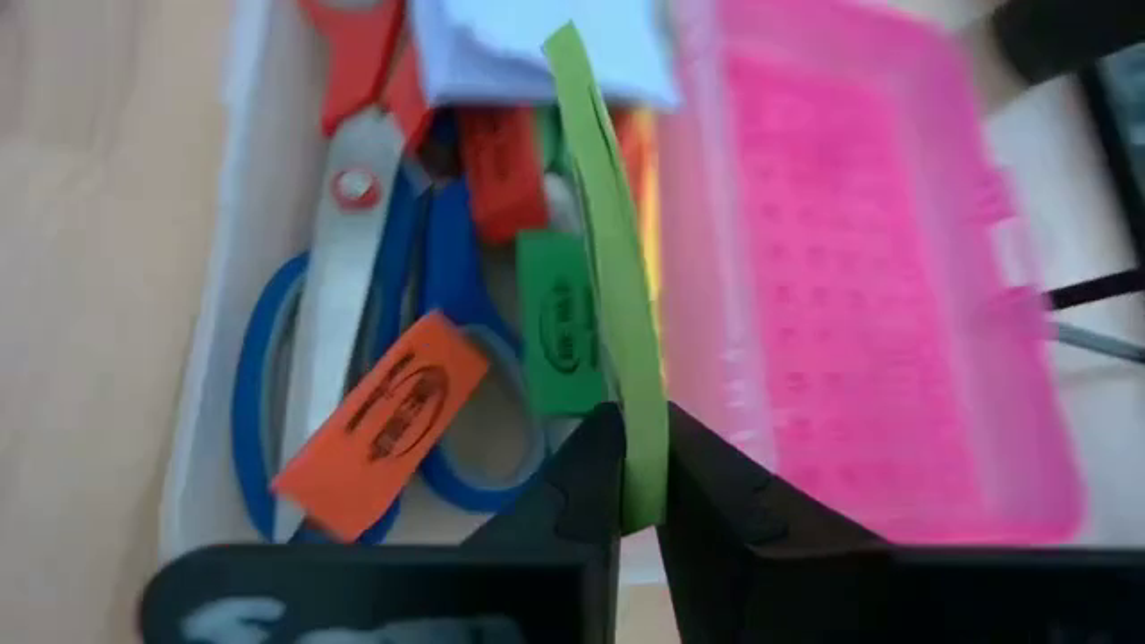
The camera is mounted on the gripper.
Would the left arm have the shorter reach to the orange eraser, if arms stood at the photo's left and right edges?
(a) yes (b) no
a
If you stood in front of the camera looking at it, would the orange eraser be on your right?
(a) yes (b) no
a
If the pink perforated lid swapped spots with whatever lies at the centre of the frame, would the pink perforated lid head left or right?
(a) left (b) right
a
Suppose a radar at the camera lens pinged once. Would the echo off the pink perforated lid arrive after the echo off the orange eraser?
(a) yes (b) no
a
